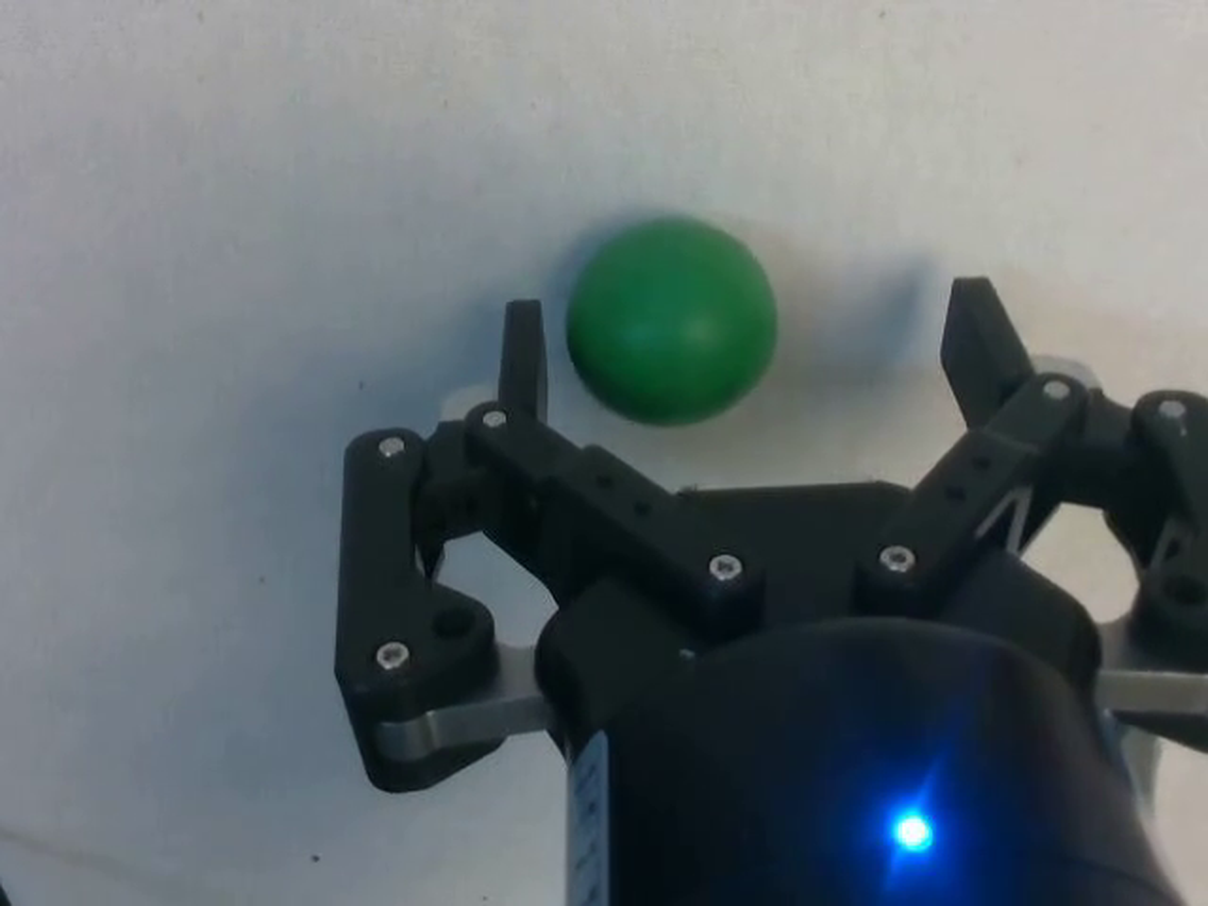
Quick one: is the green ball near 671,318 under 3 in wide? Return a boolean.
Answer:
True
